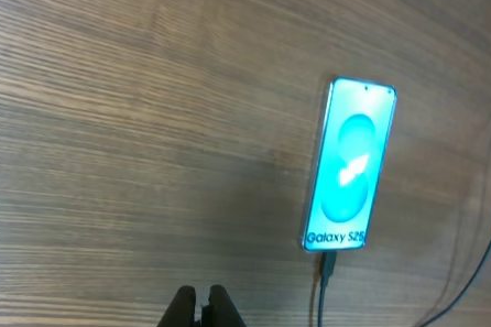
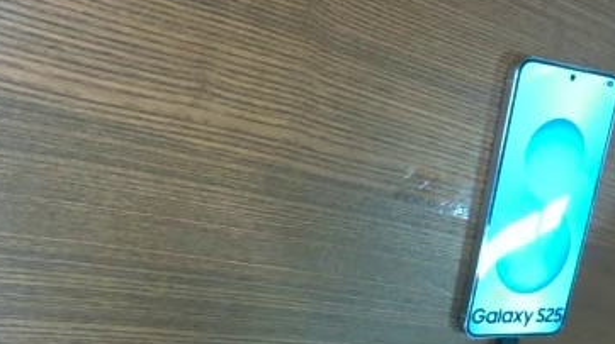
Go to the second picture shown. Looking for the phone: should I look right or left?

right

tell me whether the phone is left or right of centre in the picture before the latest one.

right

